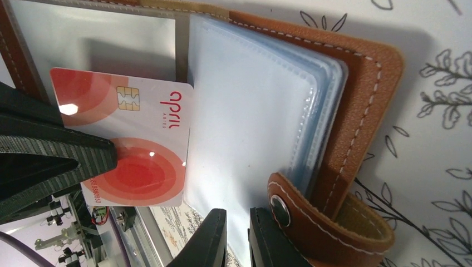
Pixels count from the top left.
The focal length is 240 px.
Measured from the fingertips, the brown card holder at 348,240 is 4.7 cm away.
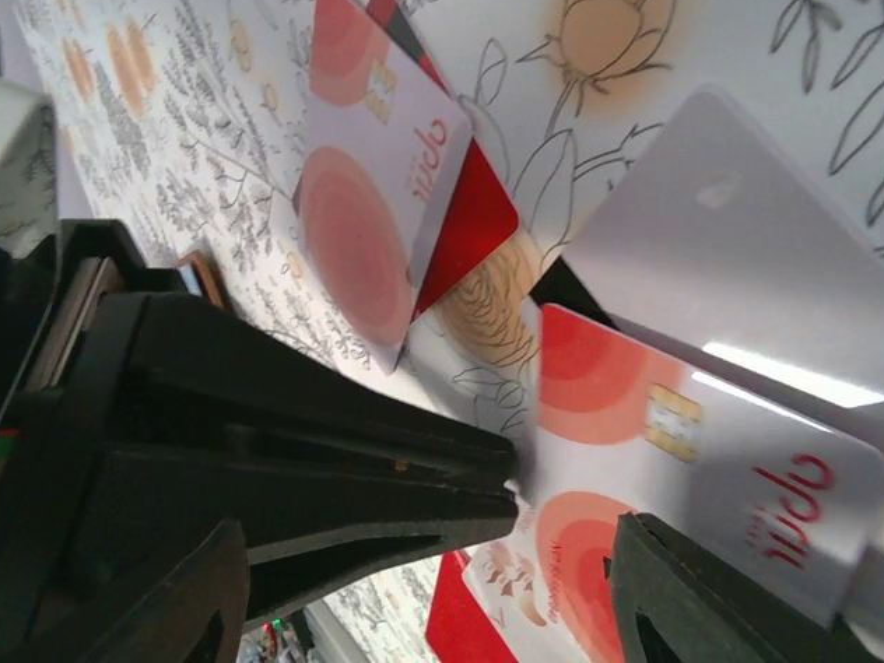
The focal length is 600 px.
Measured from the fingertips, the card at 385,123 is 8.4 cm away.
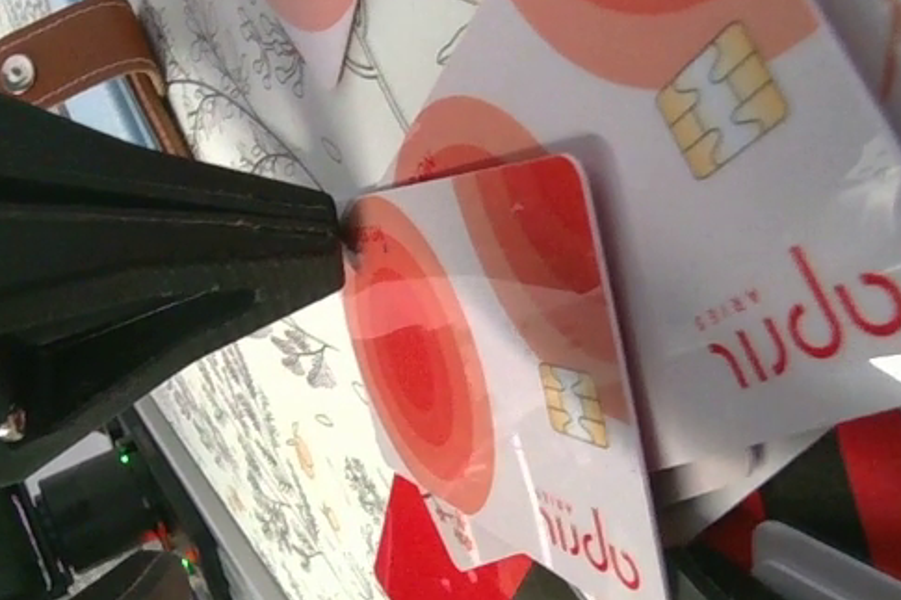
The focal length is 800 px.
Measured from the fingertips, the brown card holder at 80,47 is 16.4 cm away.
